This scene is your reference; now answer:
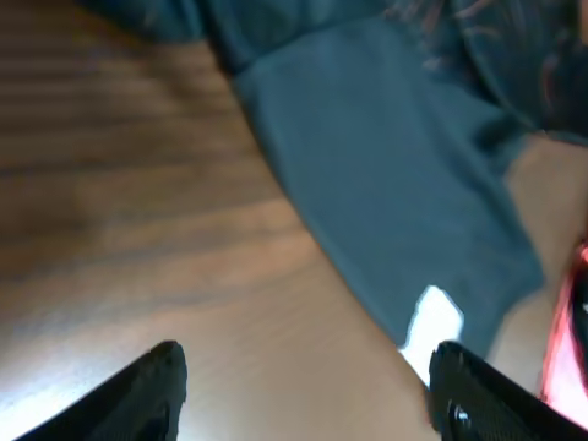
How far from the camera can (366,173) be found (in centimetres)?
19.6

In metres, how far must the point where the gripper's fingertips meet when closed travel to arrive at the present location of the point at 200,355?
0.063

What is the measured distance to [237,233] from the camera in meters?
0.153

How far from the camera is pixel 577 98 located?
29.2cm

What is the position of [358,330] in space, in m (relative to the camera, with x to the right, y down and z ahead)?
(0.032, 0.054, 0.194)

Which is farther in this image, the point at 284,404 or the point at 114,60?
the point at 284,404

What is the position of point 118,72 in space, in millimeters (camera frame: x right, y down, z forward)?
(-55, -46, 126)

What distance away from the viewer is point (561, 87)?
0.300 meters

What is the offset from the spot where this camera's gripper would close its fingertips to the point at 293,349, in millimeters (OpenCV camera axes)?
(-3, 21, 75)

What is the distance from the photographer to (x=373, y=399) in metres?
0.201

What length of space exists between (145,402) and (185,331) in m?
0.066

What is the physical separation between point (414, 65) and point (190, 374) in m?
0.191

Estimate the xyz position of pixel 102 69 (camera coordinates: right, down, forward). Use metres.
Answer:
(-0.059, -0.046, 0.124)

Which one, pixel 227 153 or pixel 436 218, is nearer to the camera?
pixel 227 153

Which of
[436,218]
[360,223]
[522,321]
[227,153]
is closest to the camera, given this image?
[227,153]

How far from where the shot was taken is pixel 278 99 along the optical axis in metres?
0.162

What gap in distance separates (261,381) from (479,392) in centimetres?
10.6

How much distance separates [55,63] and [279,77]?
79mm

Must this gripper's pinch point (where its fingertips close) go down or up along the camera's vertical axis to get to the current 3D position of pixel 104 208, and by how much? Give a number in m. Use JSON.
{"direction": "up", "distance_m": 0.038}

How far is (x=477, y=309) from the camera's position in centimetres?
26.2

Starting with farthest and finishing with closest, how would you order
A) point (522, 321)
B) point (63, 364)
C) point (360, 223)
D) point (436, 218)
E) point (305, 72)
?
1. point (522, 321)
2. point (436, 218)
3. point (360, 223)
4. point (305, 72)
5. point (63, 364)

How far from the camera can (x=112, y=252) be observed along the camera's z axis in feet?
0.412

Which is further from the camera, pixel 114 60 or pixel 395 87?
pixel 395 87

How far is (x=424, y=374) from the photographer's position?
226 millimetres

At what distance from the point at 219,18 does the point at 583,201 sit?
41.7 centimetres

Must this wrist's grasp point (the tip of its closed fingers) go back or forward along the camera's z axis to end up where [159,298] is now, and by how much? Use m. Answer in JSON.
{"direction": "forward", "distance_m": 0.040}

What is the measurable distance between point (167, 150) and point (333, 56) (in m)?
0.092
